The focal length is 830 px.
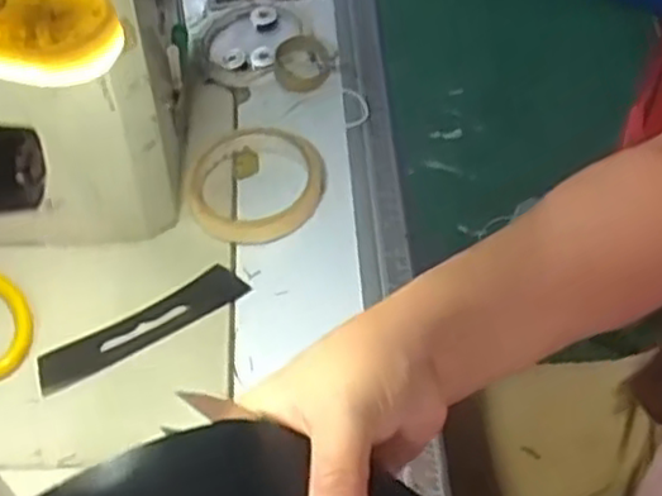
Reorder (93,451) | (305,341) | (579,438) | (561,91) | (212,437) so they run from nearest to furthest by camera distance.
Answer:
(212,437), (93,451), (305,341), (579,438), (561,91)

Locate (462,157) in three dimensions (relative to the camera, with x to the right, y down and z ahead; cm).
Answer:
(24.7, -17.0, 156.1)

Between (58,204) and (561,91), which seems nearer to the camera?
(58,204)

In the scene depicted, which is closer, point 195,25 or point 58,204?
point 58,204

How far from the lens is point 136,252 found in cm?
53.2

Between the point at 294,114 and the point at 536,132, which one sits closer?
the point at 294,114

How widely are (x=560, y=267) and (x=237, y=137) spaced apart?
10.35 inches

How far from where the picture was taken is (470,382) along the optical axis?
357 mm

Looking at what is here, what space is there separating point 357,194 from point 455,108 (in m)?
1.069

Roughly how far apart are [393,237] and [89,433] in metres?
0.223

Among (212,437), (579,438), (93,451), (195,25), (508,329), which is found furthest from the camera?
(195,25)

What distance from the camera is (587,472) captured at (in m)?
0.544

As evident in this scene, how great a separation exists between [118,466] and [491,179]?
4.536 ft

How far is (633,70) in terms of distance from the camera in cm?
155.5

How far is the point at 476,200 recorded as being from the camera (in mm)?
1587

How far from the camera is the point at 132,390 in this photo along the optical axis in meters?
0.473

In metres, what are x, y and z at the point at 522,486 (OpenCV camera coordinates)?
(0.127, 0.158, 0.552)

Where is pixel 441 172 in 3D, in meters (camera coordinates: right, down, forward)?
(0.205, -0.140, 1.551)

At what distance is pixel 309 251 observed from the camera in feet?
1.743

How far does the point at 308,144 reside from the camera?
1.844 feet

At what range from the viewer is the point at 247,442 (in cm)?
29.0

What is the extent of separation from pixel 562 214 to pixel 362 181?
7.09 inches

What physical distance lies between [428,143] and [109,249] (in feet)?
3.577
